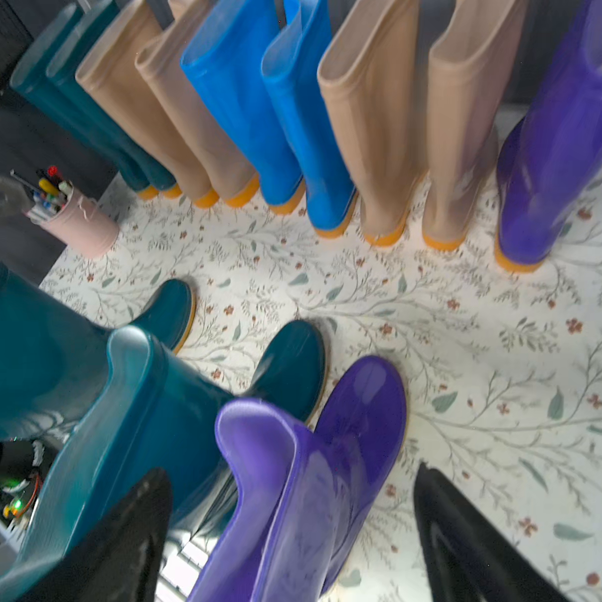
If every pixel's x is replaced by image width minus x, does the glossy purple rubber boot @ (276, 523) then sit to the left or right of the corner beige boot @ (473, 53)? -> right
Which direction should a lid resting on the corner beige boot @ (473, 53) be shifted in the image to cover the glossy purple rubber boot @ (276, 523) instead, right or left? -> left
If a portrait-mode effect kept the foreground crisp and blurred the background, which of the corner beige boot @ (473, 53) or the glossy purple rubber boot @ (276, 523) would end up sharper? -> the glossy purple rubber boot
In a nearest-first ordering of the glossy purple rubber boot @ (276, 523) and the corner beige boot @ (473, 53) by distance from the camera, would placing the corner beige boot @ (473, 53) second be wrong or correct? -> correct
